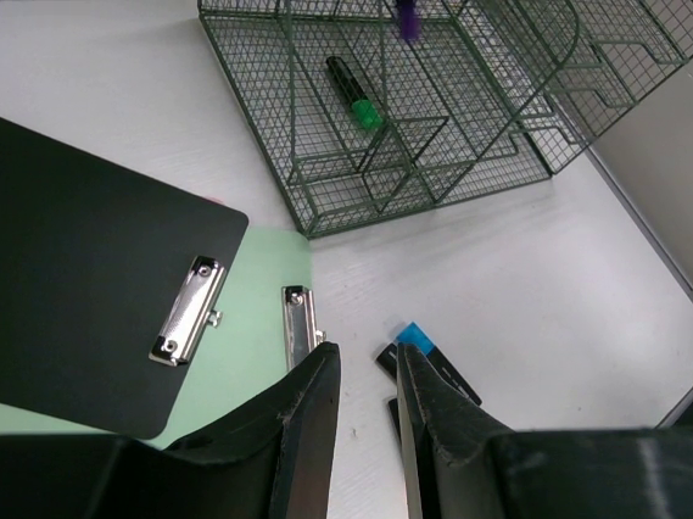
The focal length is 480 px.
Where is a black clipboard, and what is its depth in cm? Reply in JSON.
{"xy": [99, 243], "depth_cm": 39.1}
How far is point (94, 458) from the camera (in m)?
0.033
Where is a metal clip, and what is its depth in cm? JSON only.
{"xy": [191, 313], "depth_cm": 39.3}
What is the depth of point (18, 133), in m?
0.401
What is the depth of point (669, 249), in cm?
76.0
